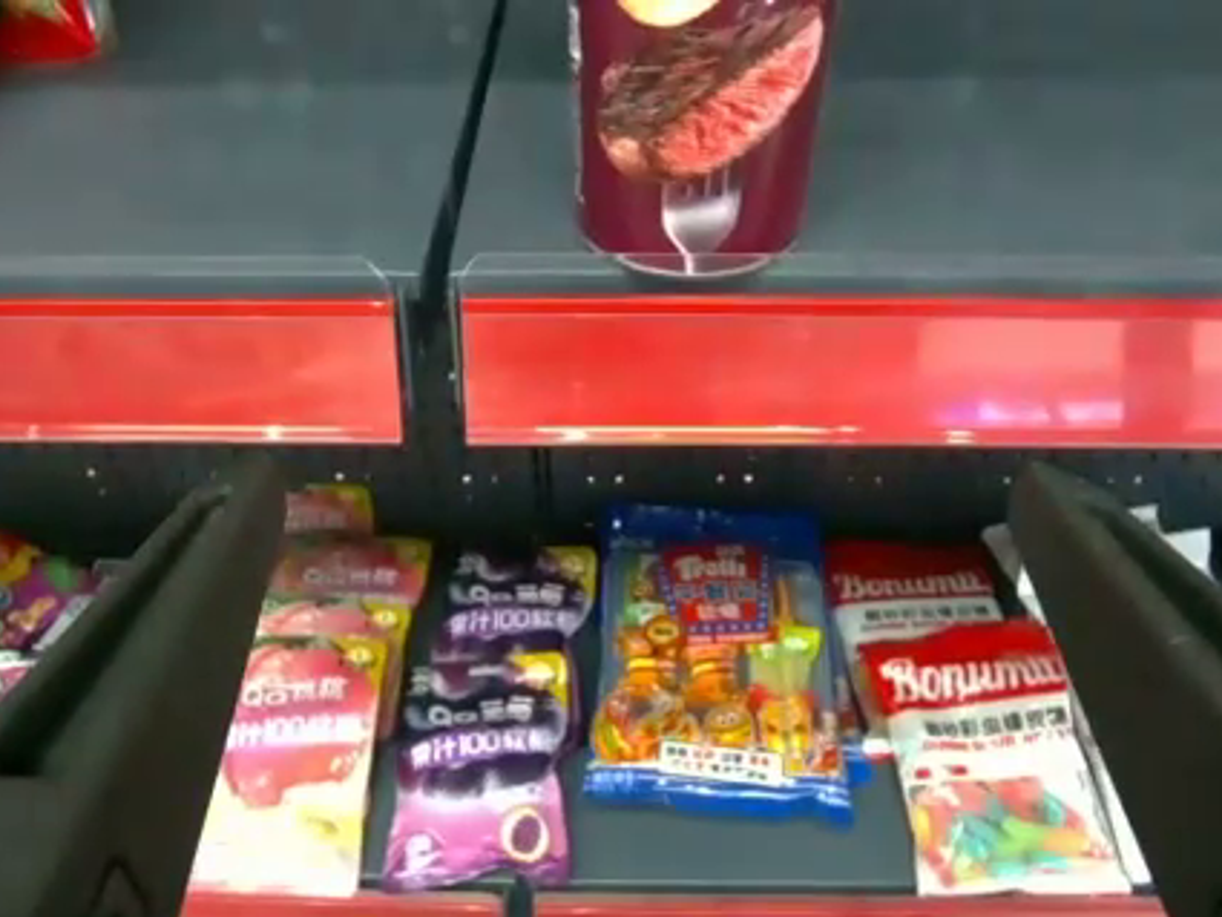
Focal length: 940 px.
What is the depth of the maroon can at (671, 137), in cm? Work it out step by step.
True size ~ 6.1 cm
Opposite edges: (579, 137), (815, 137)
Size in the image = 815 - 579 = 236 px
Depth = focal length * true size / size in the image = 940 * 6.1 / 236 = 24.3 cm
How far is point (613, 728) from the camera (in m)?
0.60
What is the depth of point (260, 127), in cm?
33.4
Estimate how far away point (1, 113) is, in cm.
35.2
